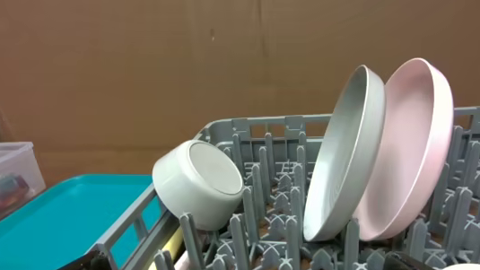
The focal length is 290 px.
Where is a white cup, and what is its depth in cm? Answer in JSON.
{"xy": [197, 178], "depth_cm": 31.5}
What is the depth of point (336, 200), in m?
0.22
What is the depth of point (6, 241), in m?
0.44
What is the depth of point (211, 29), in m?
0.57
